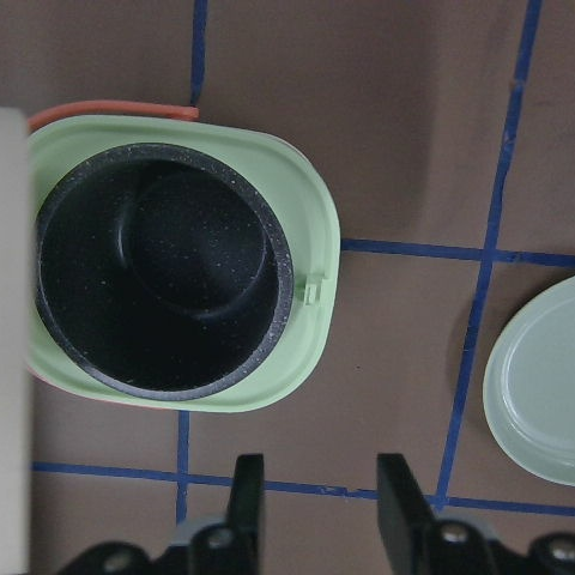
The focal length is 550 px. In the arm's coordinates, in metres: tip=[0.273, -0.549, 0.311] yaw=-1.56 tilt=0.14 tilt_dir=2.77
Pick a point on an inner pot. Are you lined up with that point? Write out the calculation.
Inner pot: pixel (151, 276)
Spot straight below the gripper: (316, 331)
Error right in the image ≈ -0.125 m
Error up in the image ≈ 0.008 m
Image right, in the arm's axes = (cos(yaw), sin(yaw)) = (cos(-1.56), sin(-1.56)) = (0.011, -1.000)
Image up, in the arm's axes = (-sin(yaw), cos(yaw)) = (1.000, 0.011)
Move = error right · image right + error up · image up = -0.125 · (0.011, -1.000) + 0.008 · (1.000, 0.011) = (0.007, 0.125) m
New position = tip + move = (0.273, -0.549) + (0.007, 0.125) = (0.280, -0.424) m
Length of the move = √(0.007² + 0.125²) = 0.125 m
Lined up (within 0.02 m)? 0.125 ≥ 0.02, so no
